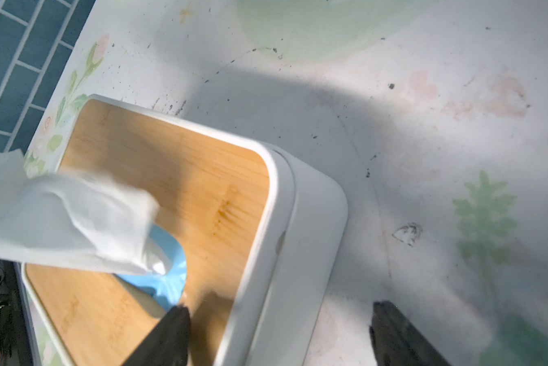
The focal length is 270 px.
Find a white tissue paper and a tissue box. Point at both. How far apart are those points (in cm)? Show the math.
White tissue paper: at (73, 220), depth: about 10.4 cm
Tissue box: at (252, 212), depth: about 9.2 cm
Difference in the image plane: about 6.9 cm
Depth difference = 10.4 - 9.2 = 1.2 cm
Distance = sqrt(difference in the image plane^2 + depth difference^2) = sqrt(6.9^2 + 1.2^2) = 7.0 cm
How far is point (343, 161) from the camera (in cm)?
15.8
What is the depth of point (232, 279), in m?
0.089
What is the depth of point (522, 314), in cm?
10.5
